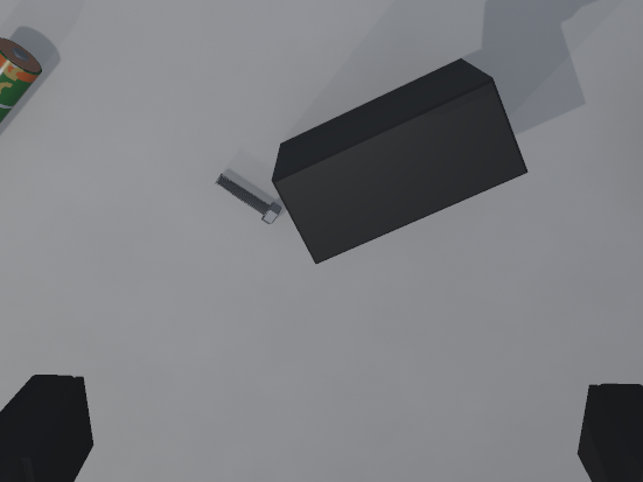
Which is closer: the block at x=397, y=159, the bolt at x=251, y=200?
block
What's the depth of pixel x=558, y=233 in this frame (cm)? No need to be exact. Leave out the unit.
31
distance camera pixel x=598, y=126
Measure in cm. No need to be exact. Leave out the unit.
29
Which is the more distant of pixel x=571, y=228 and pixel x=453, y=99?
pixel x=571, y=228
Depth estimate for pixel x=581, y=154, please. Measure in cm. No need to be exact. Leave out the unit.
29
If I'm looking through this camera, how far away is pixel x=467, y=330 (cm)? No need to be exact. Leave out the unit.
33
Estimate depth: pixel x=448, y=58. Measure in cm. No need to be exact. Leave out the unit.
28
